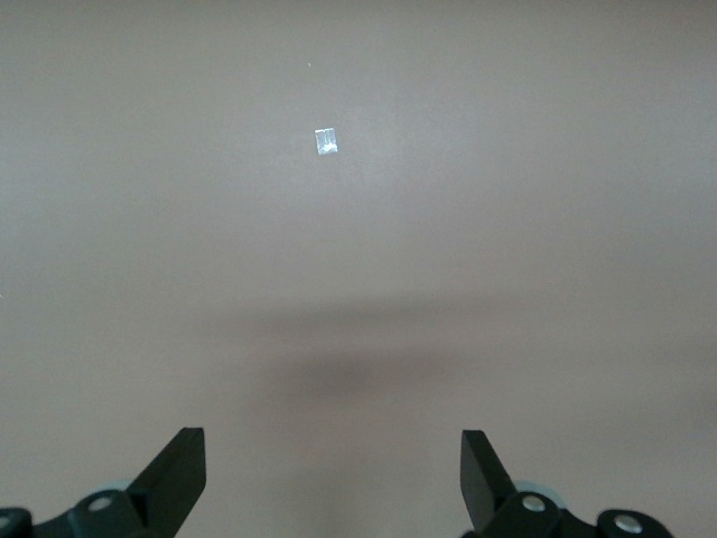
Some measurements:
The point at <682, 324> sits 57.0 cm from the camera.
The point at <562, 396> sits 58.7 cm from the camera.
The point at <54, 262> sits 56.4 cm from the camera.
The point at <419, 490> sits 61.1 cm from the camera.
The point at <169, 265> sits 56.4 cm from the camera.
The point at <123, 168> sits 54.3 cm from the camera.
